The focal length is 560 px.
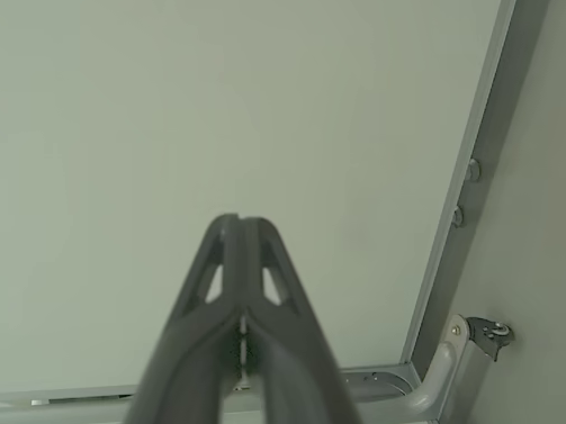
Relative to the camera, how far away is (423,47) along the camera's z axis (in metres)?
0.716

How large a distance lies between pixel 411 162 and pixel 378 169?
0.155 feet

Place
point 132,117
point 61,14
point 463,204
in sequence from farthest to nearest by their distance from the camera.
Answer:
point 463,204 > point 132,117 > point 61,14

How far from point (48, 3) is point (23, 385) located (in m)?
0.658

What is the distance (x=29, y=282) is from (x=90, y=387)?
25.5 cm

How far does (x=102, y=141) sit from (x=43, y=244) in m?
0.192

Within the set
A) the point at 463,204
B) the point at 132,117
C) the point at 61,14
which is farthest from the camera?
the point at 463,204

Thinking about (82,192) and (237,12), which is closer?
(237,12)

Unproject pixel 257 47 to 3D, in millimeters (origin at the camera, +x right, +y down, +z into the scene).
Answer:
(-32, -204, 678)

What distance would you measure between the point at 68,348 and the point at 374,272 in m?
0.520

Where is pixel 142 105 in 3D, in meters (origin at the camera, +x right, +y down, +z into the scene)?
(-0.180, -0.137, 0.690)

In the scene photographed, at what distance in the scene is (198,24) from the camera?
0.648m

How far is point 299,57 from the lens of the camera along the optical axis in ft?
2.278

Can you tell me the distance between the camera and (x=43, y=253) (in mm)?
783

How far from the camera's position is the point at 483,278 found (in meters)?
0.922

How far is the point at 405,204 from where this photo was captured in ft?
2.797

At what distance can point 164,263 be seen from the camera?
83.7cm

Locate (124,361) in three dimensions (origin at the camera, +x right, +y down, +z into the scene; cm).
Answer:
(-27.1, 25.6, 93.3)

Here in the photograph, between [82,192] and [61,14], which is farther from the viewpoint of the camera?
[82,192]

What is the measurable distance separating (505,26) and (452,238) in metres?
0.403

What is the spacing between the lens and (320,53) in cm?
69.6

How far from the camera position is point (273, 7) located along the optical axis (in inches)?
25.74

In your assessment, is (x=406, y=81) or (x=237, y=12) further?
(x=406, y=81)
